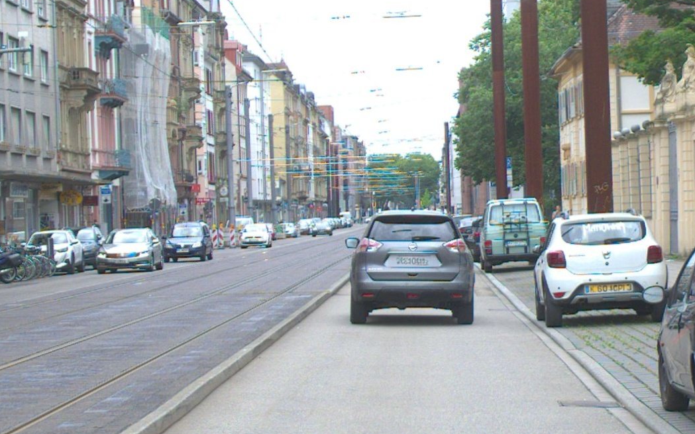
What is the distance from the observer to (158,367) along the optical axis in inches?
878

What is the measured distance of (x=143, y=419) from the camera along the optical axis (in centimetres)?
1617

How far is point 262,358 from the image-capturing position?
23375 mm

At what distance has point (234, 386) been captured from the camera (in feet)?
65.7

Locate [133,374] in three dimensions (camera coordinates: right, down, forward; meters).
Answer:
(-1.99, 1.46, 21.20)

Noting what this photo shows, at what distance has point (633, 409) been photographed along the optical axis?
18.2 m

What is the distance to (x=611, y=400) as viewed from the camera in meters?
19.0

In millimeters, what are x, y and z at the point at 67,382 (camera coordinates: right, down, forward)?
(-2510, 1473, 20410)

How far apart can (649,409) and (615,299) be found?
13.3 m

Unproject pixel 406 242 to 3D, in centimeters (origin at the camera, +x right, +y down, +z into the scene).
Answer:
(84, 36, 3233)

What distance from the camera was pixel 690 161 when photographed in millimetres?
65600

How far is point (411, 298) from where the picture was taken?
32.4 m

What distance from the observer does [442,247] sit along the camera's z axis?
3227 cm
